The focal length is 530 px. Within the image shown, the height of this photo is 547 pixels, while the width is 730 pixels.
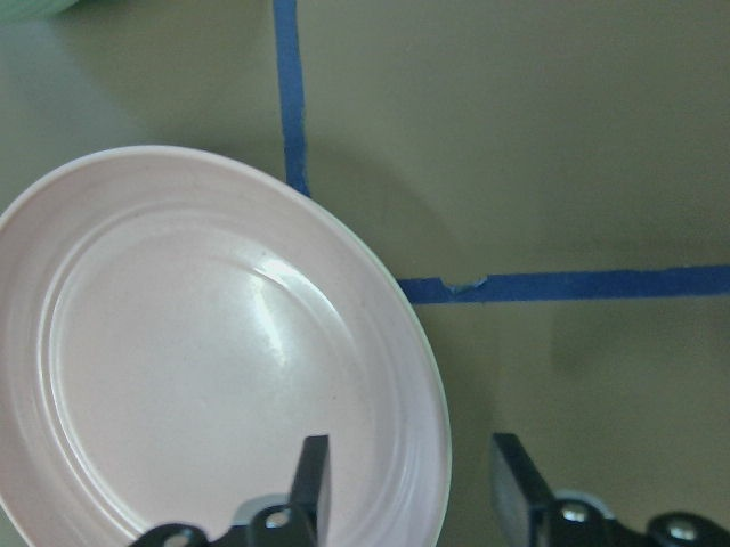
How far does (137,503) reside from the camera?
0.792ft

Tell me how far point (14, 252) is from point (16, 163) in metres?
0.06

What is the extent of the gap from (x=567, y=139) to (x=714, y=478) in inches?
5.20

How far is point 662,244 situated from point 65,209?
0.735 feet

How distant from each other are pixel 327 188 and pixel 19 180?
15.4cm

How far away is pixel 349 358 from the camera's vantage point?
21.0 centimetres

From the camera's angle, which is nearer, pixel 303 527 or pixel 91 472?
pixel 303 527

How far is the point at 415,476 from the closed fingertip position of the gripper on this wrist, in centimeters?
4.0

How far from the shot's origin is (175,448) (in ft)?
0.78

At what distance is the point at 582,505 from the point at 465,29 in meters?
0.16

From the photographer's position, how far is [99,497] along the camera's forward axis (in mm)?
242

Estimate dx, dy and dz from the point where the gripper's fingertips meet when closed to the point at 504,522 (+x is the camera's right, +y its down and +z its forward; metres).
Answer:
(0.025, 0.010, -0.016)

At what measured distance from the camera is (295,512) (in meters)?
0.11

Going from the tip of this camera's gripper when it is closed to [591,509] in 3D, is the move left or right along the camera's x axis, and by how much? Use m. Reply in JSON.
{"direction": "right", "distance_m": 0.034}

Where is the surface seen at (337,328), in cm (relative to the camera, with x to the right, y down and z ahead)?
(-1.2, 2.1, 20.9)

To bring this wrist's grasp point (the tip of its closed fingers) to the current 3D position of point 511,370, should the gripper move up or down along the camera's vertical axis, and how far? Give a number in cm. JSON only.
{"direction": "up", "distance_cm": 2.1}

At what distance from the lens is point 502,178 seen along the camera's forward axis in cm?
19.5

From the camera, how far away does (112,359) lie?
9.36 inches

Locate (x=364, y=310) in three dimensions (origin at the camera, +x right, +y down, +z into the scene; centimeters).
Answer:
(-0.1, 1.3, 19.9)

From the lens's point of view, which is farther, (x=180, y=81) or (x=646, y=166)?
(x=180, y=81)

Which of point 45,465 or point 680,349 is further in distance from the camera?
point 45,465

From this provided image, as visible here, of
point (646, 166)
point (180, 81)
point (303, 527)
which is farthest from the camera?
point (180, 81)

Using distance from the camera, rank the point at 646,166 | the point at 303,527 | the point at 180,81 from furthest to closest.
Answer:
the point at 180,81 > the point at 646,166 > the point at 303,527

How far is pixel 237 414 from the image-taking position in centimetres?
22.7

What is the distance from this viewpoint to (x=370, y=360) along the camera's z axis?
0.21 metres

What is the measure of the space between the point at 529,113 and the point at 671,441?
0.424 feet

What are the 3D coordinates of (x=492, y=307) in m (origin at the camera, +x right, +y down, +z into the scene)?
(0.047, 0.012, 0.201)
